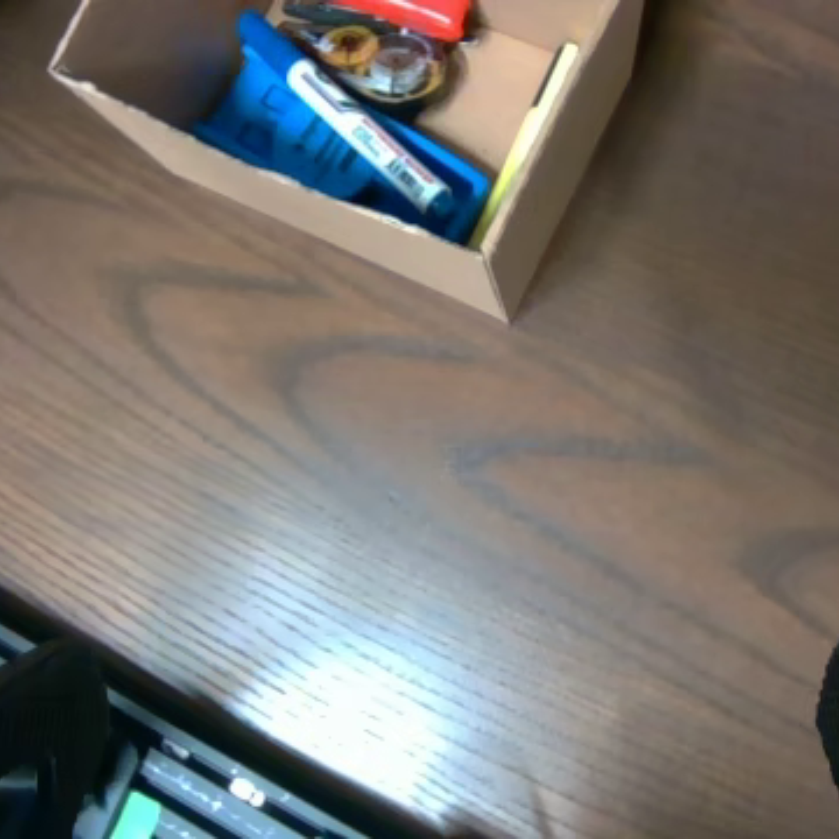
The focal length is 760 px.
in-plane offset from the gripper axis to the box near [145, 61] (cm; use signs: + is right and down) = [-14.0, -7.6]
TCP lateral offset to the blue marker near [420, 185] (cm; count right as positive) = -1.7
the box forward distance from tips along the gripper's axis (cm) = 29.5
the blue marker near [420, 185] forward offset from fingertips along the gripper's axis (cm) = 25.9
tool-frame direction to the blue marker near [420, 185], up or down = up
